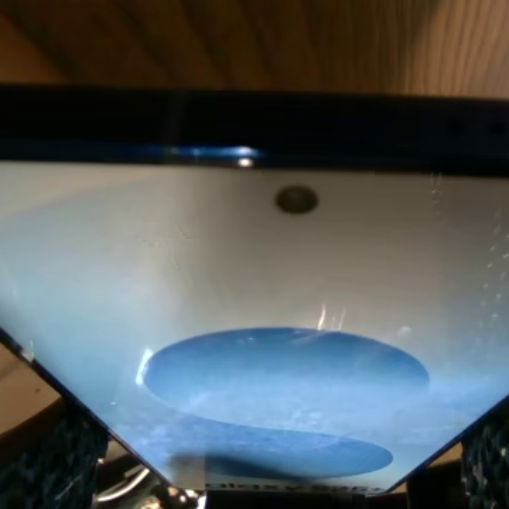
Input: How far to the side of the end effector does the phone lie?
Output: 1 mm to the right
Input: What is the distance between the camera and the phone?
A) 55 mm
B) 102 mm
Output: A)
